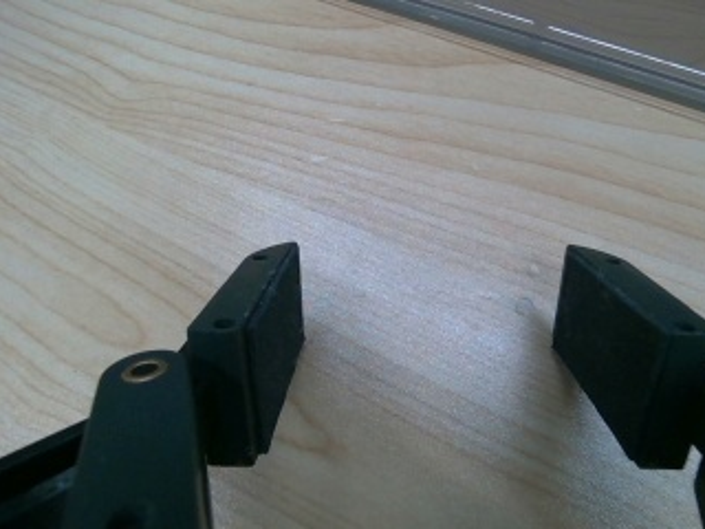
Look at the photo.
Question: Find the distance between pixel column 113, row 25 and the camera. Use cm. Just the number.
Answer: 17.1

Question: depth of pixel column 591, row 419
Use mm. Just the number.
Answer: 97

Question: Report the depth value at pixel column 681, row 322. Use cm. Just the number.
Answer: 6.1

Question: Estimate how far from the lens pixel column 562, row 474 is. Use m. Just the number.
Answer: 0.093

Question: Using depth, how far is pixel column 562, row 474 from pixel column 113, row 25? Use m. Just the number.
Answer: 0.192

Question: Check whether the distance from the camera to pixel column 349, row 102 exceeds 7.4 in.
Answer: no

